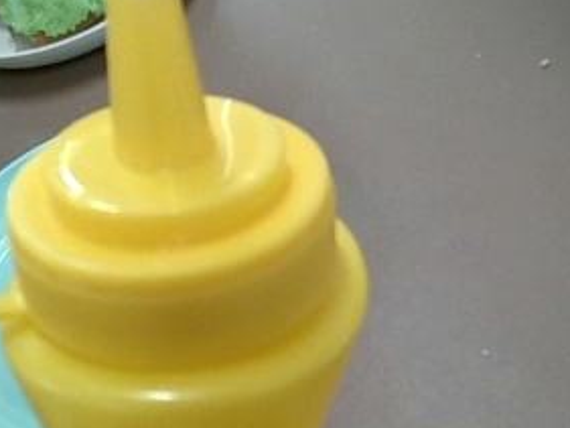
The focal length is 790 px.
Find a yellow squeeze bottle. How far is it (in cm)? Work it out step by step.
Position in the image: (193, 278)
Opposite edges: (15, 260), (346, 359)
Apparent span = √((346 − 15)² + (359 − 260)²) = 345 px
Physical span ≈ 3.8 cm
Distance = focal length × physical span / apparent span = 790 × 3.8 / 345 = 8.7 cm
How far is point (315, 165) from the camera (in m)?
0.09
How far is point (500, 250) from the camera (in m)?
0.35
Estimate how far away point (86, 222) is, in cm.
8.3
